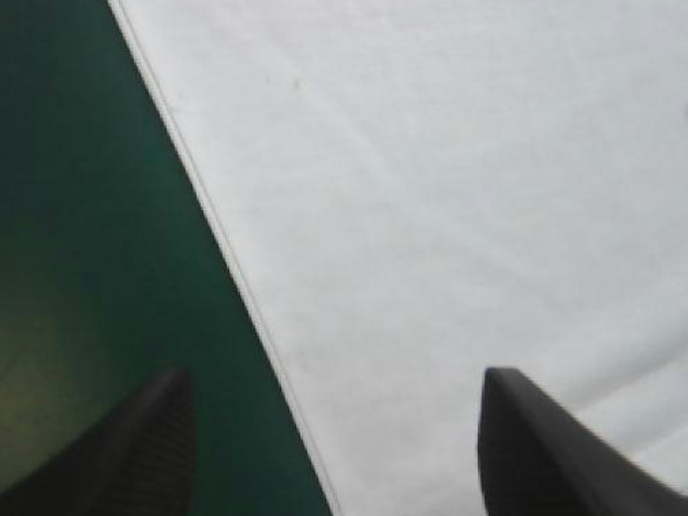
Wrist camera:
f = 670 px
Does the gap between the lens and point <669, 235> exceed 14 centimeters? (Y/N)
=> Y
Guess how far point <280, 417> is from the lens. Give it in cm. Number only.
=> 26.9
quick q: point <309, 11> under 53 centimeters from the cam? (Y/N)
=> Y
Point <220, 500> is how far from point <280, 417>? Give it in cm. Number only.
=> 3.9
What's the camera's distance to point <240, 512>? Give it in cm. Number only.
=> 26.6
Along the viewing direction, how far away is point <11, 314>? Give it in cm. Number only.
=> 25.8
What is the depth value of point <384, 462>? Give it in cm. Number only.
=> 27.1
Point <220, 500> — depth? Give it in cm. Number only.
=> 26.5
